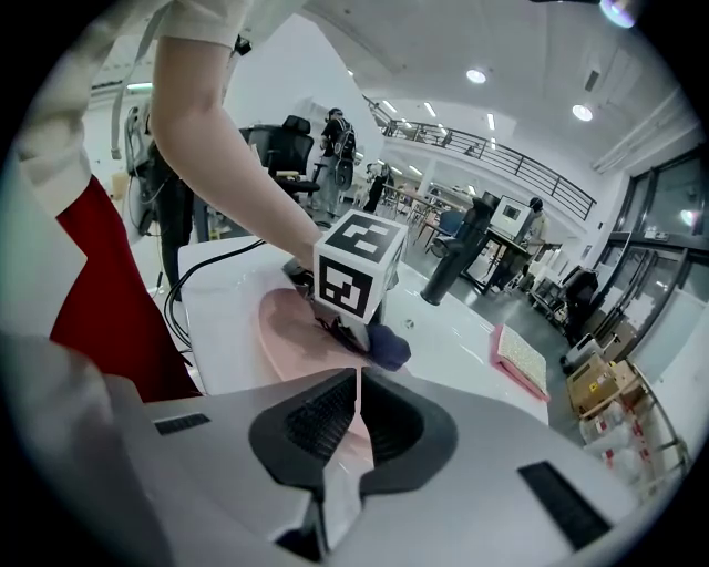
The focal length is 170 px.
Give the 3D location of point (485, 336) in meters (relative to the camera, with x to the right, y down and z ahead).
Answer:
(0.238, 0.092, 0.263)

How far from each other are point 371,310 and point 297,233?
11.2cm

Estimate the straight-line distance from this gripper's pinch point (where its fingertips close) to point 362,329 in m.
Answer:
0.110

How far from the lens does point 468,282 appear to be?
2.205 metres

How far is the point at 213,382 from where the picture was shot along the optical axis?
0.105m

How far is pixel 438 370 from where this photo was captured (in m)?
0.204

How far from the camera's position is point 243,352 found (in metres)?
0.138

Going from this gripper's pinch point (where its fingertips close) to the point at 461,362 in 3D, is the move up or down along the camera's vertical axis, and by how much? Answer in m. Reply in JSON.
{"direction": "down", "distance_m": 0.062}

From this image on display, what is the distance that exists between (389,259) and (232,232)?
49.50 inches

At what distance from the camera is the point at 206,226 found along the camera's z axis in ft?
2.191

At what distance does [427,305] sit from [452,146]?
239.14 inches

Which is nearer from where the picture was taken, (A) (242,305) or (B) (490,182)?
(A) (242,305)

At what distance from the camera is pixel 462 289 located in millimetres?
1997

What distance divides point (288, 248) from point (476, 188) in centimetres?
557.0

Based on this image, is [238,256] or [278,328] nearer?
[278,328]

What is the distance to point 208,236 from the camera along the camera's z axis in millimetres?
712

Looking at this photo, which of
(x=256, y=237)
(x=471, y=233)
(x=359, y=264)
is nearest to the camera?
(x=359, y=264)

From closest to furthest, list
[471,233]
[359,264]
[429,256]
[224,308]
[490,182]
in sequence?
[359,264]
[224,308]
[471,233]
[429,256]
[490,182]

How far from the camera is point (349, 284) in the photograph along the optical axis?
135mm

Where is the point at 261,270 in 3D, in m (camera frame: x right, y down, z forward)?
(-0.151, -0.025, 0.240)

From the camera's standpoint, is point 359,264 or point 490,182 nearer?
point 359,264

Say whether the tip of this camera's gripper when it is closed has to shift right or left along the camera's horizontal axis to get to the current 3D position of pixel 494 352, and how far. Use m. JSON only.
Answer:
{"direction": "right", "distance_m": 0.229}

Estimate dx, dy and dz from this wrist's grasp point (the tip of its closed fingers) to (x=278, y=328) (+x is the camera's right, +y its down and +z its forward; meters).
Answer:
(-0.084, -0.006, 0.070)

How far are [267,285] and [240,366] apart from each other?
12.2 centimetres

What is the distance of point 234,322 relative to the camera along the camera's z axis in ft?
0.520

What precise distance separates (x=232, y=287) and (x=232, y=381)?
0.129 meters

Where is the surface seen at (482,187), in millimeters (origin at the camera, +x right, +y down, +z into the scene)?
(3418, -2738, 3606)
